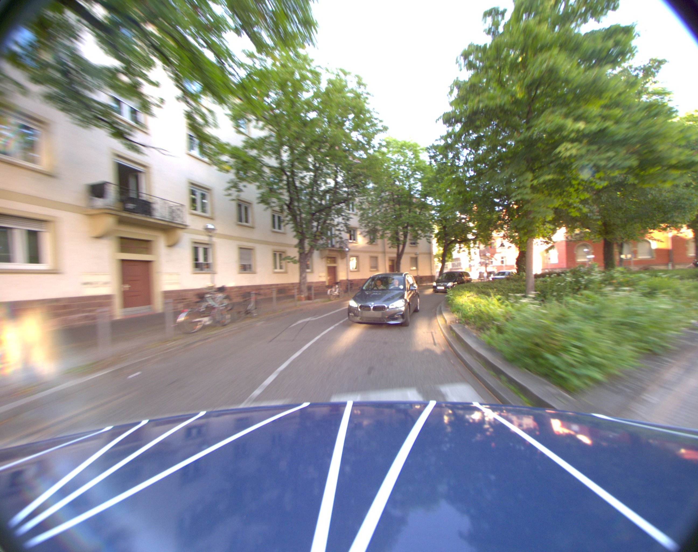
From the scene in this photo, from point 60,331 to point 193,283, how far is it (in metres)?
5.06

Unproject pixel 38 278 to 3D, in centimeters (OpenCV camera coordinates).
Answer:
(-931, 0, 731)

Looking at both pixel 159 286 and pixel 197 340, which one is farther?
pixel 159 286

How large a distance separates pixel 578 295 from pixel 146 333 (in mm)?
13356

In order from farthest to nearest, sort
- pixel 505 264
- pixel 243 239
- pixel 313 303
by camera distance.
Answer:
pixel 505 264
pixel 243 239
pixel 313 303

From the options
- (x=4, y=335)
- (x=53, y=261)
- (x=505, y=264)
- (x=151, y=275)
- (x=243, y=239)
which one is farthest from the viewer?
(x=505, y=264)

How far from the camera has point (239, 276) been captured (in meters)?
15.1

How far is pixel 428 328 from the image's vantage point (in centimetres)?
730

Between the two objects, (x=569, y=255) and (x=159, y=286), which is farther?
(x=569, y=255)

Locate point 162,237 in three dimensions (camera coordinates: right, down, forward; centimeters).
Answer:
(-848, -188, 1109)

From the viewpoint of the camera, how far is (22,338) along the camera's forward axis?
22.7 ft

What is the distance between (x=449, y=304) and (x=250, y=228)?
13.1m

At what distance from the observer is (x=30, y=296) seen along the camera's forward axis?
7.14 m

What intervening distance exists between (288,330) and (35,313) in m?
7.31

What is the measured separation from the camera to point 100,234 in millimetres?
8444

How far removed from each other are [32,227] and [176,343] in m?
5.98

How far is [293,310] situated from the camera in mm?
11859

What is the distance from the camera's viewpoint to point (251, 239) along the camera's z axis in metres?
16.1

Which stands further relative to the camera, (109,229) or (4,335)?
(109,229)

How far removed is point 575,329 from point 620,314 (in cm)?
69

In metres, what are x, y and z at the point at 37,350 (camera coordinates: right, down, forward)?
(-7.62, 1.75, 5.97)

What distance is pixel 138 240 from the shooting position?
398 inches

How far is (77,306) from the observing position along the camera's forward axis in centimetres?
816
